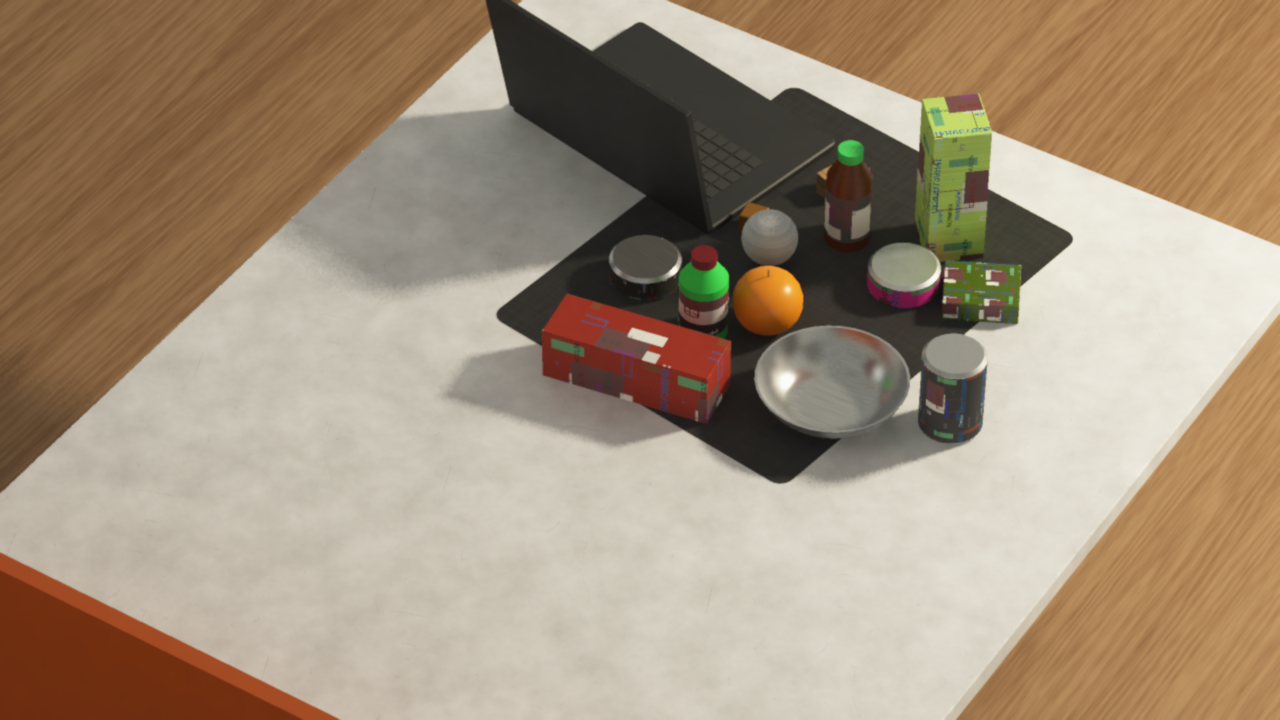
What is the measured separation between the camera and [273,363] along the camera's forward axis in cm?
521.7

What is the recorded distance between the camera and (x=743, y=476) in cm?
508.3

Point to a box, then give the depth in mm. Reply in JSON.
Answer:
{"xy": [953, 177], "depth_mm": 5258}

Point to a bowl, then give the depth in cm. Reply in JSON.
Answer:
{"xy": [832, 381], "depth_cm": 519.0}

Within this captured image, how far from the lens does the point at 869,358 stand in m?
5.190

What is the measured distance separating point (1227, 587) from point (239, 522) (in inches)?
58.46

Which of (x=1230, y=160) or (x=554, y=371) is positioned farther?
(x=1230, y=160)

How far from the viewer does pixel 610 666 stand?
15.974ft

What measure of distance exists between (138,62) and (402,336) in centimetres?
153.9

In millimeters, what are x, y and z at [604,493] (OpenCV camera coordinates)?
(-40, 150, 5063)

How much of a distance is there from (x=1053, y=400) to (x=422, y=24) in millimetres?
1829

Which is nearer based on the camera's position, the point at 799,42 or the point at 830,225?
the point at 830,225

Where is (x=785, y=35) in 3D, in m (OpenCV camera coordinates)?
(0.216, -0.483, 6.710)

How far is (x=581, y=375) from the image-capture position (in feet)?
16.979

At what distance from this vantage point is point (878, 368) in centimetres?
518.1

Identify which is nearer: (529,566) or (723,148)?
(529,566)

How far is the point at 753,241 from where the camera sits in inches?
208.75

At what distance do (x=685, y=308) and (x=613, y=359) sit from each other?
0.125m

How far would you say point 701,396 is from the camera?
5.117 meters
